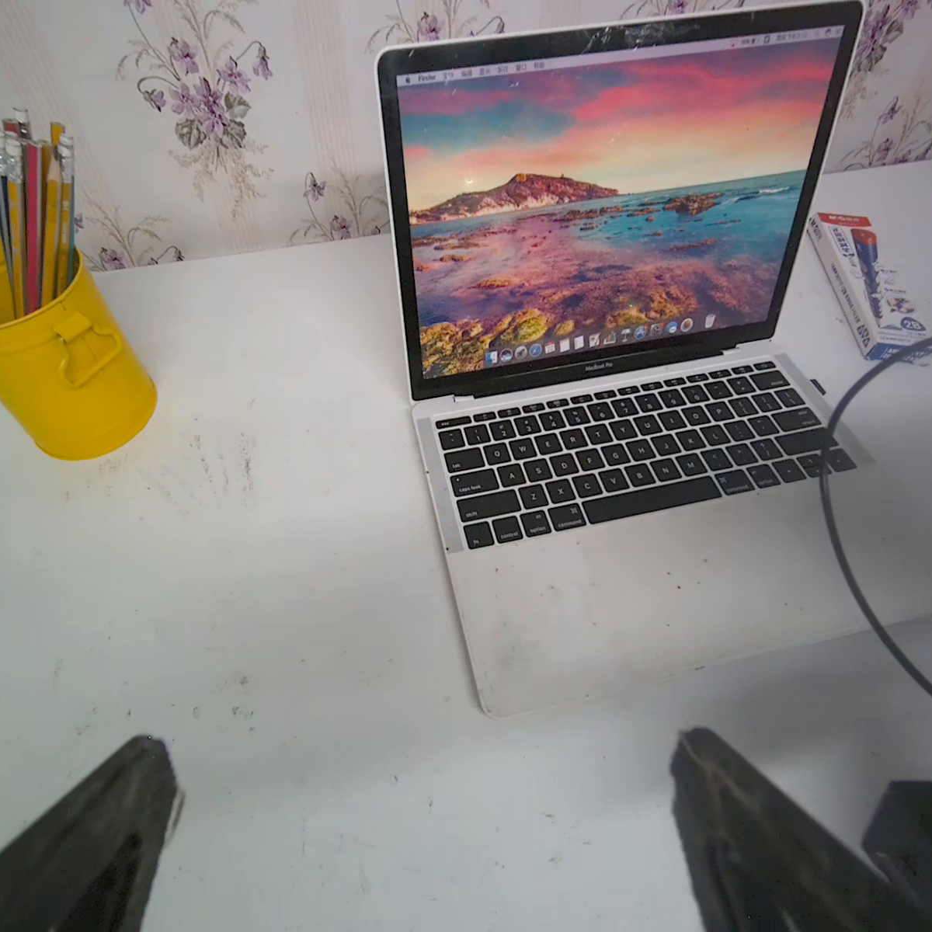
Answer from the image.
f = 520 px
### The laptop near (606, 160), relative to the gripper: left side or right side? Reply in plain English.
To center on the laptop near (606, 160), the arm must translate right.

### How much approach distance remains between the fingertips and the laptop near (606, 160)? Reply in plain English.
For the fingertips to be even with the laptop near (606, 160), the arm must advance 313 mm.

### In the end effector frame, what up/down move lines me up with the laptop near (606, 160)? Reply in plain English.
In the end effector frame, the vertical misalignment between the approach axis and the laptop near (606, 160) is 97 mm up.

